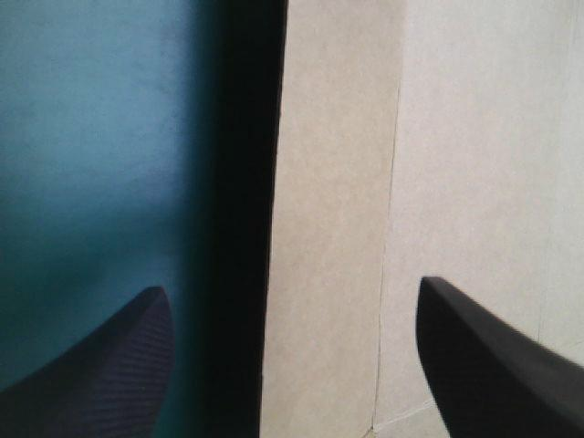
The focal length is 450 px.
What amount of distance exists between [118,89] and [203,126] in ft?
0.106

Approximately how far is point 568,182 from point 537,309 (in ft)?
0.324

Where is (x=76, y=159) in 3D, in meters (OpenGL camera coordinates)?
(-0.069, 0.012, -0.148)

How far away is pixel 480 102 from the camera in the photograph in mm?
273

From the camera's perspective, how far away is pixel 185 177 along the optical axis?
17.0 centimetres

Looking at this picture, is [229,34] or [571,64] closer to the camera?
[229,34]

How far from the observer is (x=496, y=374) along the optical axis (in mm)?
78

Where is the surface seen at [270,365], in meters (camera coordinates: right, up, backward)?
(-0.006, -0.059, -0.159)

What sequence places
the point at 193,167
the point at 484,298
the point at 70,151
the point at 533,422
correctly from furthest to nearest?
the point at 484,298 > the point at 193,167 > the point at 70,151 > the point at 533,422

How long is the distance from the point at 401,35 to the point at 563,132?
0.182 metres

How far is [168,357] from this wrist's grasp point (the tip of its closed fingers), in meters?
0.034

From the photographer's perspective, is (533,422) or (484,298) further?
(484,298)

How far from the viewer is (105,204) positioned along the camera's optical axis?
155 millimetres

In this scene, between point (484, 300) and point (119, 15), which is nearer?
point (119, 15)

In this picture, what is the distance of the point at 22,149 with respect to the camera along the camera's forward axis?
140mm

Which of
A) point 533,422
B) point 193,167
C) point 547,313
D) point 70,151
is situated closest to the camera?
point 533,422

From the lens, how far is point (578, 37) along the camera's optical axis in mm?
334

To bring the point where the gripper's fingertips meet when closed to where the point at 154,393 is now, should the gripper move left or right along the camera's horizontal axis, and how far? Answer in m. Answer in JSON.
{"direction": "left", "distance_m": 0.033}

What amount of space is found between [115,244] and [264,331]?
0.060 m

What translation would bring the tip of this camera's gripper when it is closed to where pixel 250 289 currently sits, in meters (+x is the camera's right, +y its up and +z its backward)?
(-0.018, -0.008, -0.071)

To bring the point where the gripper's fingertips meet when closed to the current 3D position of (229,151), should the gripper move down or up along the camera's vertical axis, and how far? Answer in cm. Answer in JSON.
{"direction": "up", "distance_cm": 5.0}

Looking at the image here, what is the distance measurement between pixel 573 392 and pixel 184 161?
0.137 metres

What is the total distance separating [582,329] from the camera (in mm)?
381

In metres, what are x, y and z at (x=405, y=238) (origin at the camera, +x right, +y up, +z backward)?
(0.063, -0.023, -0.245)

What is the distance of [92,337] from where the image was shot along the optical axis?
0.300 ft

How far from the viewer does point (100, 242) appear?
15.5cm

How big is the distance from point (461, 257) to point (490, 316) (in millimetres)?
192
